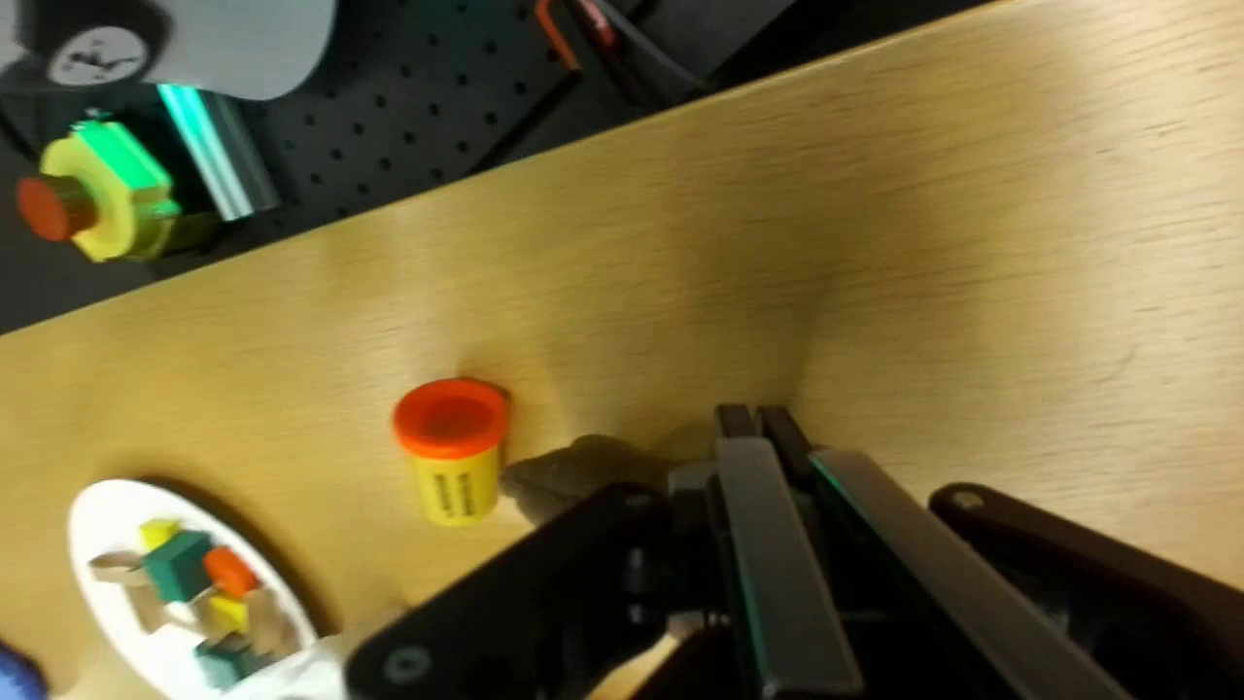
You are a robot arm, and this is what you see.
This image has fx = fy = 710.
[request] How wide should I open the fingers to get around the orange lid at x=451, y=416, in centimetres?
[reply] ~4.8 centimetres
